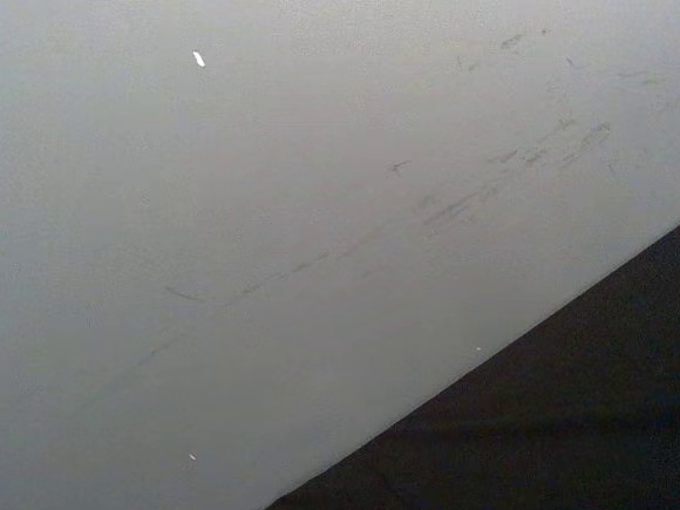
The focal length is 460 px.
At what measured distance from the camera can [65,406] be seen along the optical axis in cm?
34.1

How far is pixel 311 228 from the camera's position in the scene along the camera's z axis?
0.39 m

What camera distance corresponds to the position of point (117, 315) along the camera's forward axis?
1.142ft

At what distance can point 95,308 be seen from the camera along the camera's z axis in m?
0.34

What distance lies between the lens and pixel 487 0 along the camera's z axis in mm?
424

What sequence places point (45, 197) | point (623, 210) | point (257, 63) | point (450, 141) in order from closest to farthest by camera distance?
point (45, 197) < point (257, 63) < point (450, 141) < point (623, 210)

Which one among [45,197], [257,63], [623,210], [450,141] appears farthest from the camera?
[623,210]

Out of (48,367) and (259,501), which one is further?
(259,501)

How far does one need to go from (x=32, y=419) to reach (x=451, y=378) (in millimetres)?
344

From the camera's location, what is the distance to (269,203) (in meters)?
0.38

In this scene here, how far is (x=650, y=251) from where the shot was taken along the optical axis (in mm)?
500

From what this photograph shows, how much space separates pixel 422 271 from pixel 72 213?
0.938 ft

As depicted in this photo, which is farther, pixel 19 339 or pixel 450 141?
pixel 450 141

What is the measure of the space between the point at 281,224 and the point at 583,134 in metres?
0.33

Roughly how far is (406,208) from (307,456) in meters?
0.23

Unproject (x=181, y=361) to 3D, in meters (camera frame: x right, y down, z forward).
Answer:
(-0.124, 0.084, 0.364)

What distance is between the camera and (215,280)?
36.8cm

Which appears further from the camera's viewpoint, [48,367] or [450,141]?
[450,141]

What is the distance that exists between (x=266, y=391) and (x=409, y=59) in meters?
0.31

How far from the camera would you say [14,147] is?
0.32m

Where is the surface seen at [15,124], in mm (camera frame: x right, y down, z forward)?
(-224, -90, 321)

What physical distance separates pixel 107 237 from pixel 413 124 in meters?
0.27

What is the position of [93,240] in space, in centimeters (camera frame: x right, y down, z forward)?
(-18.1, -1.0, 34.0)
